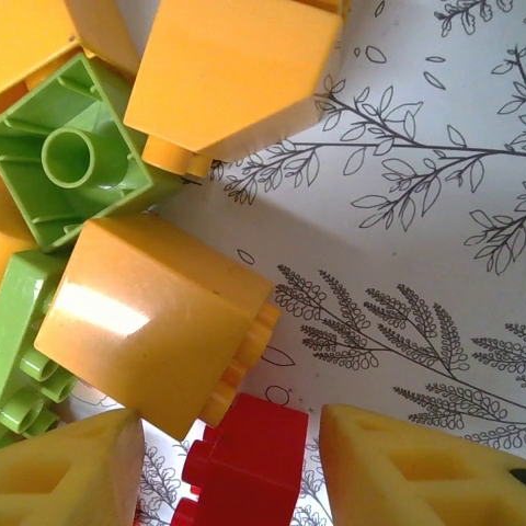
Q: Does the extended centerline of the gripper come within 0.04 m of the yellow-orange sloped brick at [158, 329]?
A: Yes
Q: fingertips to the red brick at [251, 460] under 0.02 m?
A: Yes
